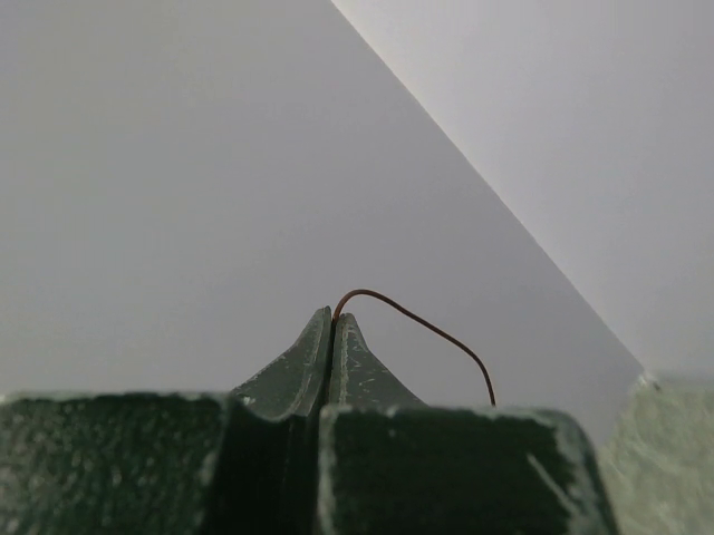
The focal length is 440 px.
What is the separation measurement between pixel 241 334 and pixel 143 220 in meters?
0.193

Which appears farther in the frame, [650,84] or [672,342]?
[672,342]

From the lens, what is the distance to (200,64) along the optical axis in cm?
61.0

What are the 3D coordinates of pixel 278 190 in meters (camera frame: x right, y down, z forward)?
(-0.110, -0.115, 0.623)

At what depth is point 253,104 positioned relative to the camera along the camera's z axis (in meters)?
0.630

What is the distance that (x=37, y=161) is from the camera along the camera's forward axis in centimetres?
51.3

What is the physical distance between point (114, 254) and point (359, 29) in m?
0.535

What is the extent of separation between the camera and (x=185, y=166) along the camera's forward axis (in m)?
0.581

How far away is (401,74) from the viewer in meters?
0.738

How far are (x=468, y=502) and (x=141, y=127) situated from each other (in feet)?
2.100

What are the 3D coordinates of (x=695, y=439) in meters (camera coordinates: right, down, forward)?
(0.482, 0.240, 0.612)

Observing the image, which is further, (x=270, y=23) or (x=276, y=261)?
(x=270, y=23)

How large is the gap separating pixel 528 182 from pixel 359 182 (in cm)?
27.2

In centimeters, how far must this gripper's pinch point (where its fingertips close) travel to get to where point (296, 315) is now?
46.4

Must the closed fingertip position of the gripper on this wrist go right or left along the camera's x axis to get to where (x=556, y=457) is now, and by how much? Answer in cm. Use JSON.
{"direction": "right", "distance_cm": 2.1}

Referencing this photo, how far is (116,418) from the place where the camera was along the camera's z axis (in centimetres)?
3.3

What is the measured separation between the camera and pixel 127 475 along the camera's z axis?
0.031 metres

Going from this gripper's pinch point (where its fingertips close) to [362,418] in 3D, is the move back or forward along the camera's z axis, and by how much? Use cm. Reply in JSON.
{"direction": "back", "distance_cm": 11.6}

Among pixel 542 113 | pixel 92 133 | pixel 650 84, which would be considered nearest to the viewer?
pixel 650 84

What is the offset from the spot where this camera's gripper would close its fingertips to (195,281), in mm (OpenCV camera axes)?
(-201, -3, 415)

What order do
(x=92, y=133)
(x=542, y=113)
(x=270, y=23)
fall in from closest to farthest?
(x=92, y=133) → (x=542, y=113) → (x=270, y=23)

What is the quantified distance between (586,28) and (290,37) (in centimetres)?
41.3

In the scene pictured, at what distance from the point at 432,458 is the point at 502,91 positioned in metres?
0.685

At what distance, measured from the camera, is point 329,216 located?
642mm

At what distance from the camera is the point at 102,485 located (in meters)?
0.030

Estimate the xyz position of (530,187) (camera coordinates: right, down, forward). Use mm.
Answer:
(283, -134, 703)

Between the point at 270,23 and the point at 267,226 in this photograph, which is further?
the point at 270,23
